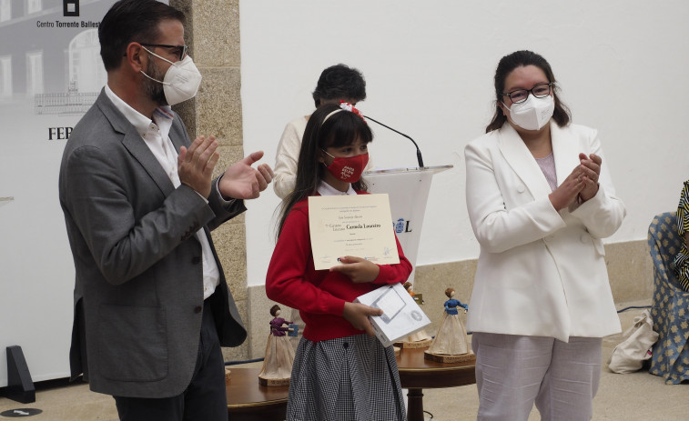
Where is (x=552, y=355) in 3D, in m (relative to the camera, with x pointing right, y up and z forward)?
(0.73, -0.51, 2.99)

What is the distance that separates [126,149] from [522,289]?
57.6 inches

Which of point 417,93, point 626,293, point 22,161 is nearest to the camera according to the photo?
point 22,161

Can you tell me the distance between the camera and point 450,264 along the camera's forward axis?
21.5ft

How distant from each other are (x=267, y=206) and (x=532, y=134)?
2.77 meters

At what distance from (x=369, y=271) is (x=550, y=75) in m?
1.04

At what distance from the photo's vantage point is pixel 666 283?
18.4ft

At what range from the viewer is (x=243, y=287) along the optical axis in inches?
216

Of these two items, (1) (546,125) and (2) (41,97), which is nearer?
(1) (546,125)

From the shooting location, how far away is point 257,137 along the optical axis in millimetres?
5539

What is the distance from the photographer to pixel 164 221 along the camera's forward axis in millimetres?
2189

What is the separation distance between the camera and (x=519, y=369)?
2.92 metres

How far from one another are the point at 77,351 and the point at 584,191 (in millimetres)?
1688

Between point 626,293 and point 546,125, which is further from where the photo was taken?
point 626,293

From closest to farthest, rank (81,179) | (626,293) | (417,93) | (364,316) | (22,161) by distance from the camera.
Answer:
(81,179)
(364,316)
(22,161)
(417,93)
(626,293)

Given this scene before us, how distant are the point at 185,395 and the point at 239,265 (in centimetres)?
305

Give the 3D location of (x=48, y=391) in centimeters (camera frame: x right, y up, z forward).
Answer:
(-176, -108, 508)

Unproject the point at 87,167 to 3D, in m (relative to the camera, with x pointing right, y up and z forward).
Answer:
(-0.65, 0.11, 2.15)

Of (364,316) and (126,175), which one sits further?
(364,316)

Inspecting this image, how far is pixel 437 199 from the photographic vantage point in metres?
6.54

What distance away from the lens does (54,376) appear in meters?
5.07

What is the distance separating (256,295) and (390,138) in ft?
5.02

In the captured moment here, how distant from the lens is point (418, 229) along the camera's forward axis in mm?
3861
